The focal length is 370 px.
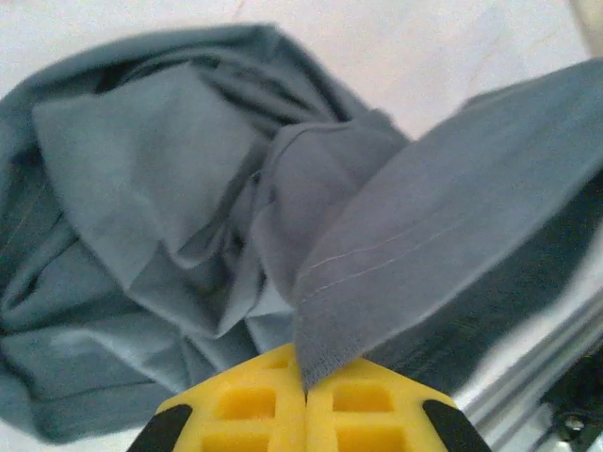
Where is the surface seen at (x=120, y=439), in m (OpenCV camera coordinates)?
(-0.108, 0.127, 0.218)

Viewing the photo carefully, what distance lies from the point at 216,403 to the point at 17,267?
0.20 m

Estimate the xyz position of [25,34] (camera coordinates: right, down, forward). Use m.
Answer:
(-0.177, -0.123, 0.236)

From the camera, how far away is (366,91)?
1.131ft

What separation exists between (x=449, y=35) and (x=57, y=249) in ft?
1.41

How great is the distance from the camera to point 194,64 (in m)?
0.22

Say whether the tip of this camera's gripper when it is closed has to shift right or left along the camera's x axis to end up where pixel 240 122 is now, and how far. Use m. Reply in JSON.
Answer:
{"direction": "left", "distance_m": 0.034}

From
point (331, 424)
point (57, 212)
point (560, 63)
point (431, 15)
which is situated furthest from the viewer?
point (560, 63)

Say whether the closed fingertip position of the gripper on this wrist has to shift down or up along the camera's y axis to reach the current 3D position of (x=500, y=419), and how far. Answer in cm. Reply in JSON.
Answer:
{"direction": "down", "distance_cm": 14.4}

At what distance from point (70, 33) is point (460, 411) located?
0.30 metres

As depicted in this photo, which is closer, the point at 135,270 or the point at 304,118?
the point at 135,270

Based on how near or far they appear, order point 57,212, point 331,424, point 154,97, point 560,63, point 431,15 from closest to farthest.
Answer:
point 331,424 → point 154,97 → point 57,212 → point 431,15 → point 560,63

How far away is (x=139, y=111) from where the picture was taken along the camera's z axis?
19.5cm

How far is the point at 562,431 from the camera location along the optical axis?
0.37 meters

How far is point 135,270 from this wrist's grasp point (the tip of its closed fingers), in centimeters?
15.4

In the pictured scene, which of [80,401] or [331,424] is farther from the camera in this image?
[80,401]

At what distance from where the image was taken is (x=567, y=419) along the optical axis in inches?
14.82

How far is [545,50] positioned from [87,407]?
0.62m

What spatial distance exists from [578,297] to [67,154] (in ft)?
1.69

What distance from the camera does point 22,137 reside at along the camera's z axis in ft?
0.65

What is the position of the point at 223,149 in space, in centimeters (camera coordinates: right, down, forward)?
(-4.2, -4.1, 20.0)

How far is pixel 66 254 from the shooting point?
214mm

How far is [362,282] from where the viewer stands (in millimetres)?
89

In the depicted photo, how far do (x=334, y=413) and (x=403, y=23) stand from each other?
41.4 centimetres

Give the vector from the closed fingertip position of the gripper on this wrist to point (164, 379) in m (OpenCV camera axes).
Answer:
(-0.085, 0.058, 0.129)

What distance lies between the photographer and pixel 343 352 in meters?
0.08

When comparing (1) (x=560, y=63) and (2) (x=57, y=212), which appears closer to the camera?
(2) (x=57, y=212)
